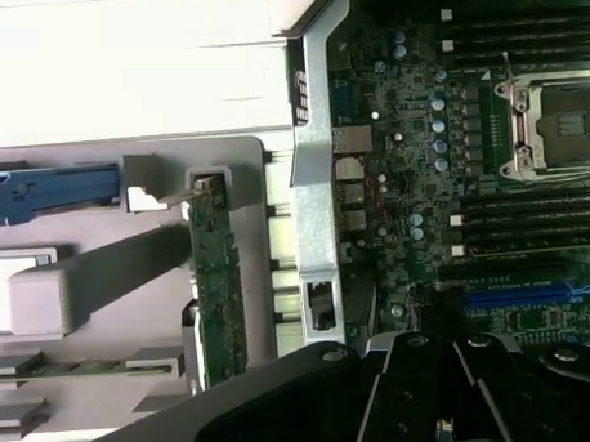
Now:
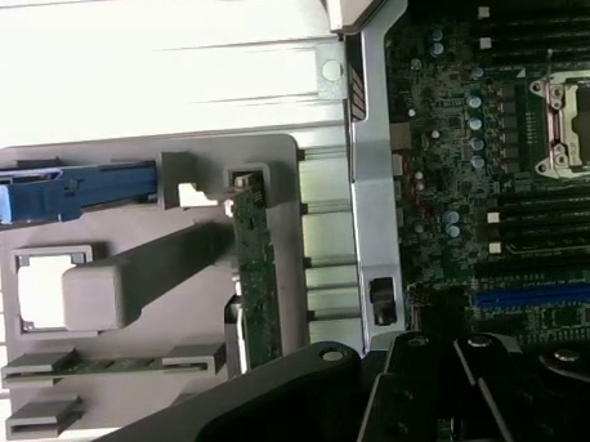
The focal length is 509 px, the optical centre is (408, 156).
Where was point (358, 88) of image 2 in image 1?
[304, 91]
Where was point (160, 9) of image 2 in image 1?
[126, 11]
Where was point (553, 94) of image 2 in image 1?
[517, 97]
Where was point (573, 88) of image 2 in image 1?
[538, 90]
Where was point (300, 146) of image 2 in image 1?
[267, 148]
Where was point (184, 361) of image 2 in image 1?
[148, 364]
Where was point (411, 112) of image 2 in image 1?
[375, 115]
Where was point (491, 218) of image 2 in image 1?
[454, 221]
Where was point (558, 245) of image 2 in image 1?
[522, 248]
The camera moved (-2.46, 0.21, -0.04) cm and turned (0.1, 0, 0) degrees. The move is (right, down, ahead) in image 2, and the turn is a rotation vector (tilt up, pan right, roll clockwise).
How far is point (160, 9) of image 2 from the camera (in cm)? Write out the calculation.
In image 1: (126, 11)
Lens distortion: small
With the camera's turn undone = (126, 11) rotated by (-0.1, 0, 0) degrees = (126, 12)
Shift in x = 126 - 160 = -34 px
Pixels from centre = 126 - 408 = -282 px
Depth = (focal length × move right - pixels from centre × move ahead) / shift = (509 × (-2.46) - (-282) × (-0.04)) / (-34) = (-1252.14 - 11.28) / (-34) = -1263.42 / (-34) = 37.2 cm
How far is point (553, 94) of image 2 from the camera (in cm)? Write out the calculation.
In image 1: (517, 97)
Lens distortion: small
With the camera's turn undone = (517, 97) rotated by (-0.1, 0, 0) degrees = (517, 98)
Shift in x = 517 - 553 = -36 px
Pixels from centre = 517 - 408 = 109 px
Depth = (focal length × move right - pixels from centre × move ahead) / shift = (509 × (-2.46) - 109 × (-0.04)) / (-36) = (-1252.14 - (-4.36)) / (-36) = -1247.78 / (-36) = 34.7 cm
